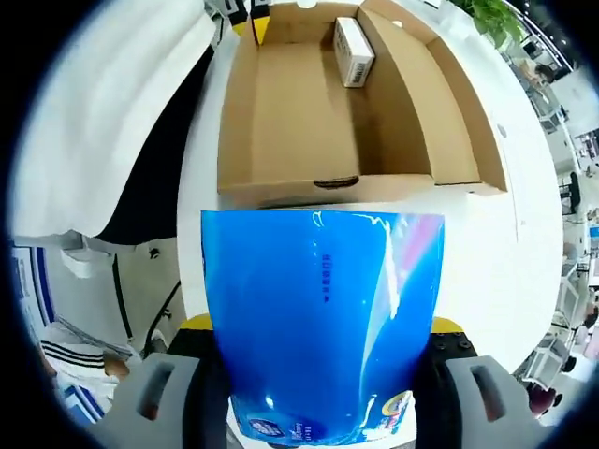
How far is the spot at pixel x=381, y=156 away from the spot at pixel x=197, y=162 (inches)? Around 9.9 inches.
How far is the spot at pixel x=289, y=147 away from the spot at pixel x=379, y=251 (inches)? Around 8.5 inches.
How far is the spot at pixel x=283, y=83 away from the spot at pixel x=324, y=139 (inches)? Around 5.0 inches.
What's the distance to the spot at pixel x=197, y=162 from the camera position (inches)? 9.1 inches, roughly.
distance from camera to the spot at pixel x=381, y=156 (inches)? It's roughly 9.5 inches from the lens.
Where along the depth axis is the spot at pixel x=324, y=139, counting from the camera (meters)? Close to 0.241 meters.
